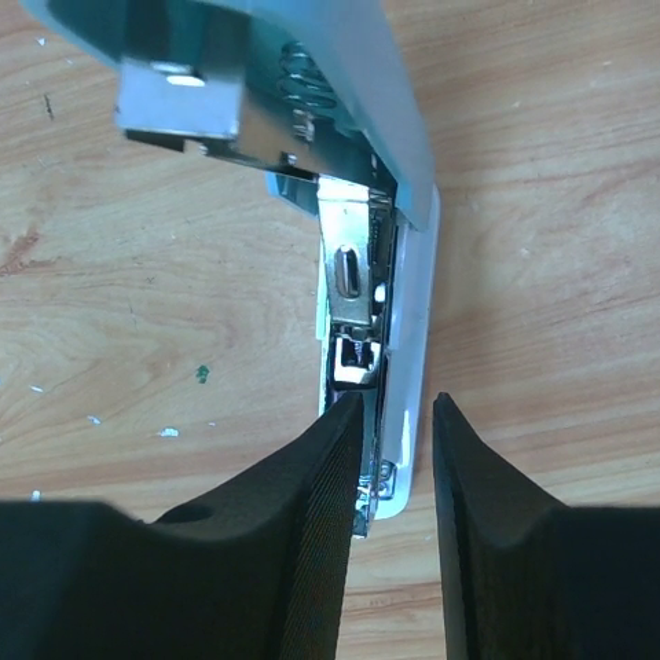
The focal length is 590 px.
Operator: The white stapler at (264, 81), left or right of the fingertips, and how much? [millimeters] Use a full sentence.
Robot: The left/right gap between the gripper fingers and the white stapler at (264, 81) measures 12 mm left.
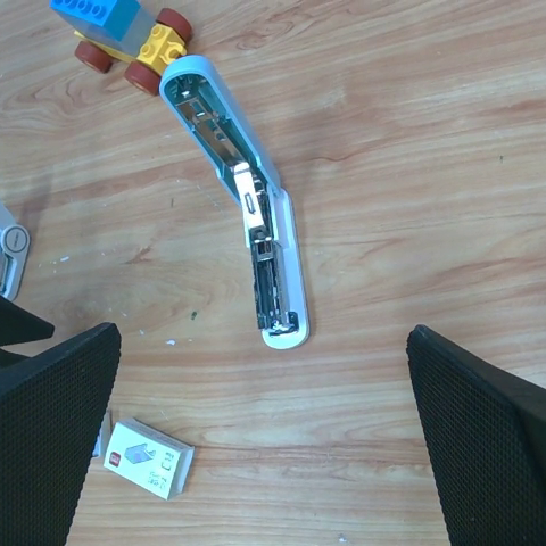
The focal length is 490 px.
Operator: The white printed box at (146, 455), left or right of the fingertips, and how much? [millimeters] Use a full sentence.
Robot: The left/right gap between the gripper fingers and the white printed box at (146, 455) measures 80 mm left.
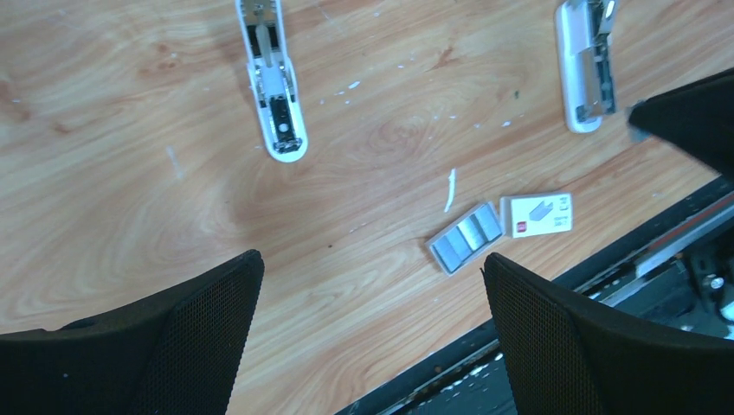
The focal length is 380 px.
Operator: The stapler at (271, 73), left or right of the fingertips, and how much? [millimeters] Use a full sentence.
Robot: The left/right gap between the gripper fingers and the stapler at (271, 73) measures 65 mm left.
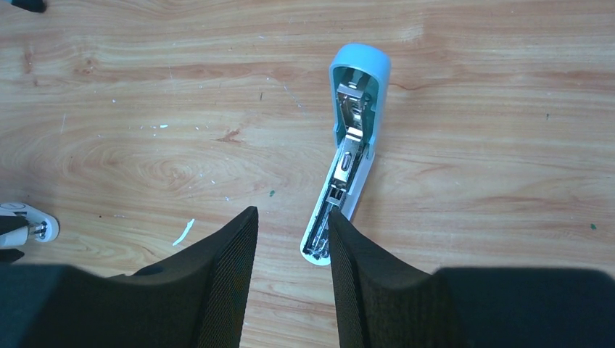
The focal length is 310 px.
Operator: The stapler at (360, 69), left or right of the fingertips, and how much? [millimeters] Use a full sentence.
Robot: The left/right gap between the gripper fingers and the stapler at (360, 69) measures 31 mm right.
